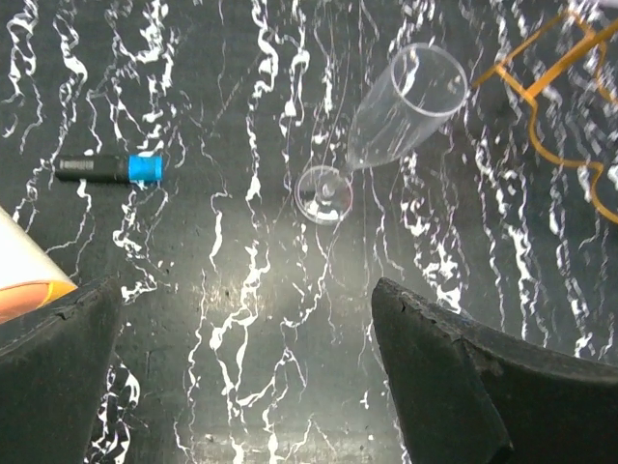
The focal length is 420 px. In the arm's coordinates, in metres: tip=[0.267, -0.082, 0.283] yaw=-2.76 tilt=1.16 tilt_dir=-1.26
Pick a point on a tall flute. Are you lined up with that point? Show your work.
Tall flute: pixel (396, 111)
Where the gripper would land if lowered straight down: (204, 330)
Error right in the picture ≈ 0.108 m
Error up in the picture ≈ 0.127 m
Picture right, in the arm's axes = (cos(yaw), sin(yaw)) = (cos(-2.76), sin(-2.76)) = (-0.928, -0.372)
Picture up, in the arm's axes = (-sin(yaw), cos(yaw)) = (0.372, -0.928)
Move = error right × picture right + error up × picture up = 0.108 × (-0.928, -0.372) + 0.127 × (0.372, -0.928) = (-0.053, -0.158) m
Target = tip + move = (0.267, -0.082) + (-0.053, -0.158) = (0.214, -0.240) m
Length of the move = √((-0.053)² + (-0.158)²) = 0.167 m
Lined up (within 0.02 m)? 0.167 ≥ 0.02, so no
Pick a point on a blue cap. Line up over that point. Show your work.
Blue cap: pixel (146, 169)
Where the gripper would land if lowered straight down: (204, 330)
Error right in the picture ≈ -0.065 m
Error up in the picture ≈ 0.158 m
Picture right, in the arm's axes = (cos(yaw), sin(yaw)) = (cos(-2.76), sin(-2.76)) = (-0.928, -0.372)
Picture up, in the arm's axes = (-sin(yaw), cos(yaw)) = (0.372, -0.928)
Move = error right × picture right + error up × picture up = -0.065 × (-0.928, -0.372) + 0.158 × (0.372, -0.928) = (0.119, -0.122) m
Target = tip + move = (0.267, -0.082) + (0.119, -0.122) = (0.386, -0.204) m
Length of the move = √(0.119² + (-0.122)²) = 0.170 m
Lined up before moving (within 0.02 m)? 0.170 ≥ 0.02, so no
